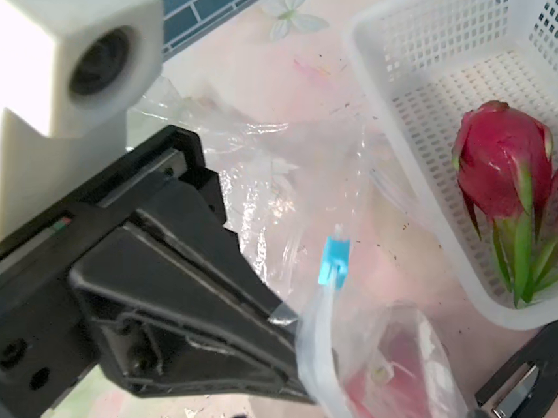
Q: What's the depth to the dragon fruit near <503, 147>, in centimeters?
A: 40.1 cm.
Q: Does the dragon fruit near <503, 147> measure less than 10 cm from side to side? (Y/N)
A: Y.
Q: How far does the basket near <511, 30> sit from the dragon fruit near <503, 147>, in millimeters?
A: 229 mm.
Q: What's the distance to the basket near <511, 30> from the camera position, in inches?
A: 22.0 in.
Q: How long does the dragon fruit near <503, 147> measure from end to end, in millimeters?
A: 158 mm.
